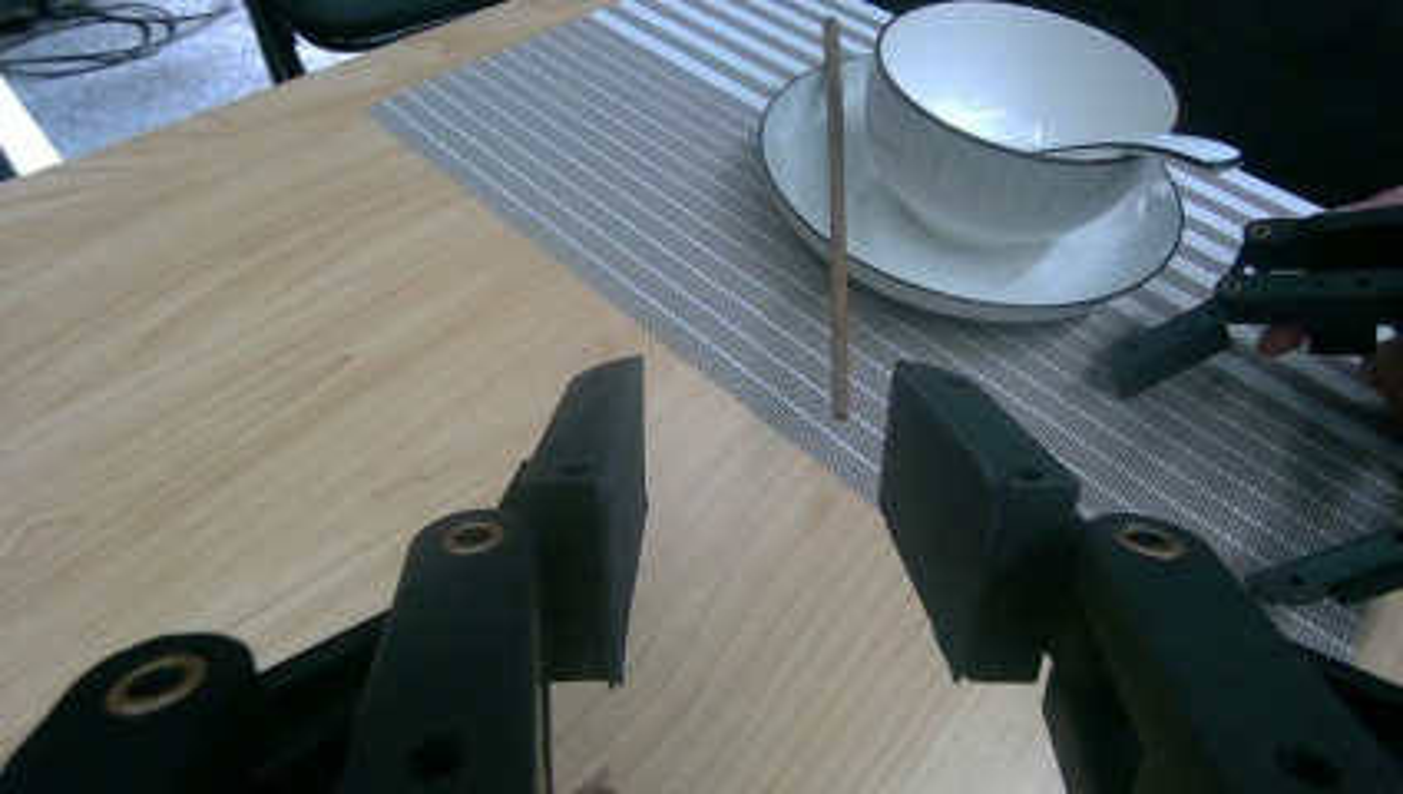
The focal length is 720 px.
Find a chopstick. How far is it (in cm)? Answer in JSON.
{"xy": [835, 140], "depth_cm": 30.0}
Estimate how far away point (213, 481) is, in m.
0.230
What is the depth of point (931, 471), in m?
0.089
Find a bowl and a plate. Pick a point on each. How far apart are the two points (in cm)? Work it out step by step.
Bowl: pixel (1000, 81), depth: about 30.9 cm
Plate: pixel (1040, 282), depth: about 29.4 cm
Offset in the image plane: about 9.1 cm
Depth offset = 30.9 - 29.4 = 1.5 cm
Straight-line distance = sqrt(offset in the image plane^2 + depth offset^2) = sqrt(9.1^2 + 1.5^2) = 9.2 cm
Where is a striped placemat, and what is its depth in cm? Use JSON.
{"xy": [590, 127], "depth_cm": 35.8}
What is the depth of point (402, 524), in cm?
22.4
